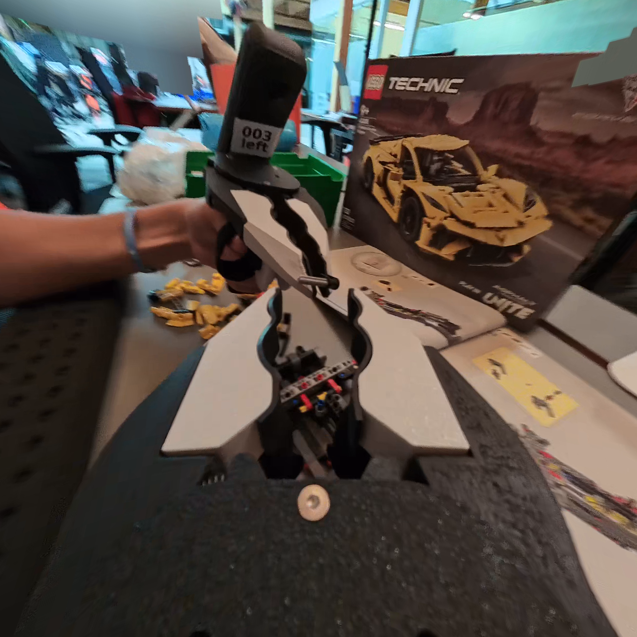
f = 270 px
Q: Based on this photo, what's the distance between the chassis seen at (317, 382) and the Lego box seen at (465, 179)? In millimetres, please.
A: 322
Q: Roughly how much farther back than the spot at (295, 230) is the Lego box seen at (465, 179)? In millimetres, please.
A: 138
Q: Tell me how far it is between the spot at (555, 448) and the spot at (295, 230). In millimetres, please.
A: 279
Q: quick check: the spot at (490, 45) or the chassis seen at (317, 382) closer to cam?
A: chassis seen at (317, 382)
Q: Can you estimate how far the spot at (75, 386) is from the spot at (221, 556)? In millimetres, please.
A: 250
